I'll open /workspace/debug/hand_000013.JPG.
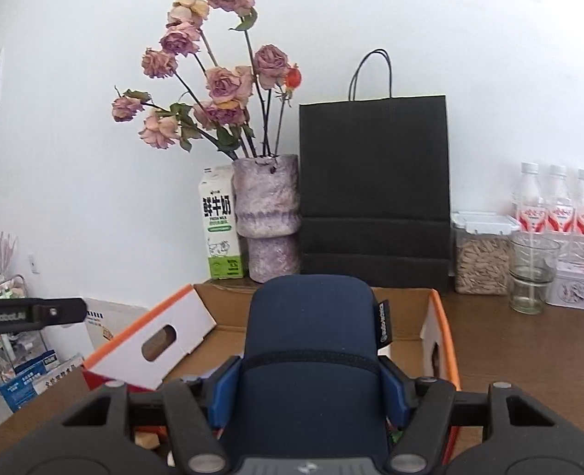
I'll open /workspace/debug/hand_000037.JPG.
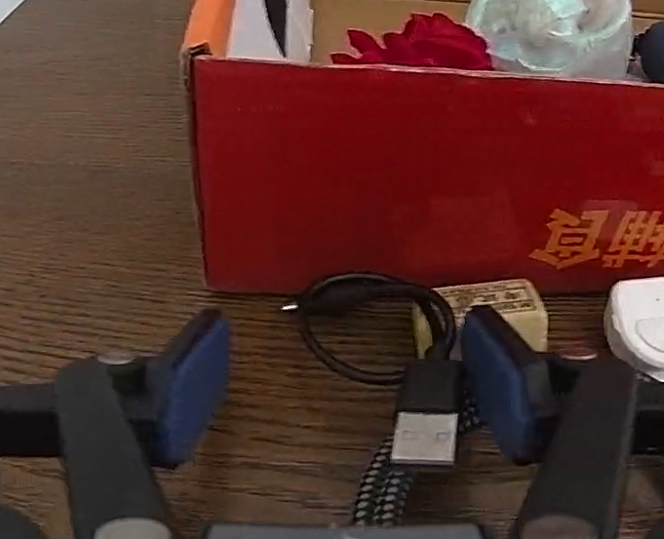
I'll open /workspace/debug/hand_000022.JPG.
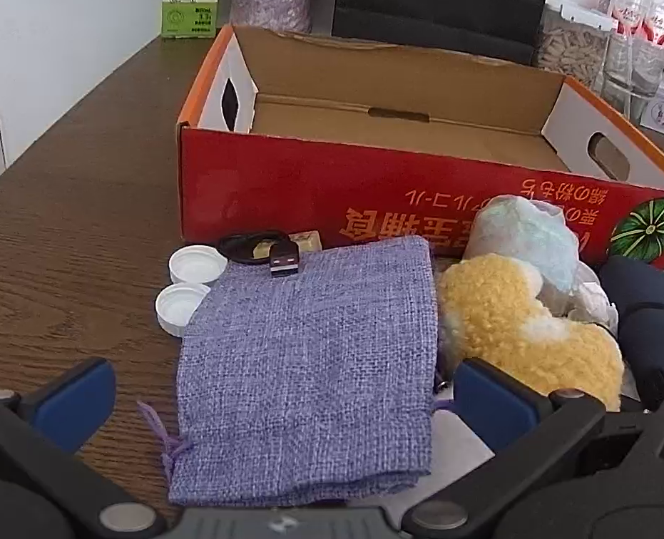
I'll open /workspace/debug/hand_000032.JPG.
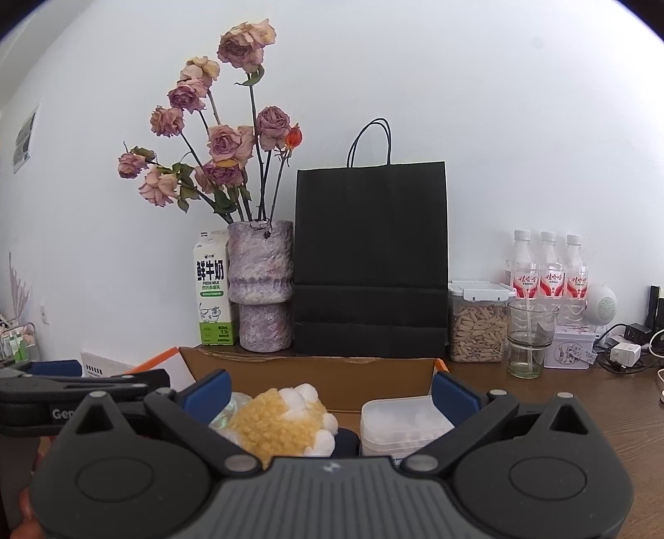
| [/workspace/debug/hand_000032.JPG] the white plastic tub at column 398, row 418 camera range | 7.6 inches. |
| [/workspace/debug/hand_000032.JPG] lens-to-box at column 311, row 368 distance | 13.5 inches. |
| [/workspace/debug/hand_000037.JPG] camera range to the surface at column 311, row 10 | 13.2 inches. |
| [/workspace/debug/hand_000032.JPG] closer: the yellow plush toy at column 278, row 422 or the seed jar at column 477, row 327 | The yellow plush toy. |
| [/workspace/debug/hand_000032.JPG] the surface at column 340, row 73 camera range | 20.9 inches. |
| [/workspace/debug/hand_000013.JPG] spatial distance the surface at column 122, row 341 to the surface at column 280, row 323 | 11.1 inches. |
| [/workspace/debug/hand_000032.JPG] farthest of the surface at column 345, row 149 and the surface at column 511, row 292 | The surface at column 345, row 149. |
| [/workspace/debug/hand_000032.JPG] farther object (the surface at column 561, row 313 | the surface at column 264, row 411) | The surface at column 561, row 313. |
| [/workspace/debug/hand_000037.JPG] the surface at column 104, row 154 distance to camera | 9.7 inches. |
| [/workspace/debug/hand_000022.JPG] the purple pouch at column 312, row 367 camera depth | 7.0 inches. |
